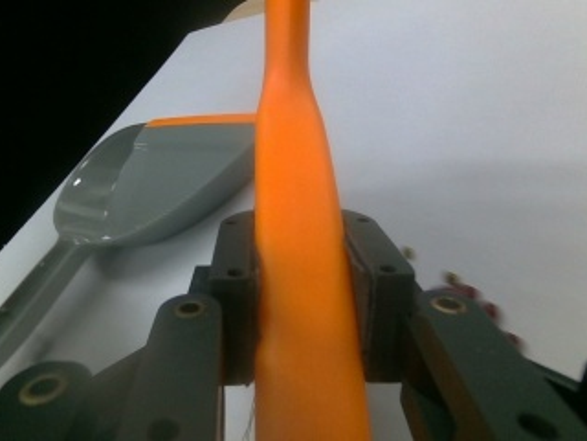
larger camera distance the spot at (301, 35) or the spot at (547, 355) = the spot at (547, 355)
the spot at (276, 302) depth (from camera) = 8.2 cm
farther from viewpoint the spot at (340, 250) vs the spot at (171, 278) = the spot at (171, 278)
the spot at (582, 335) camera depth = 13.6 cm
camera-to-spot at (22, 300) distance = 22.5 cm
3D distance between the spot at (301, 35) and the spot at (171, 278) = 17.6 cm
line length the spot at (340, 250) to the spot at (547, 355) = 9.3 cm
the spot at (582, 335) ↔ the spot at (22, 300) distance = 27.0 cm
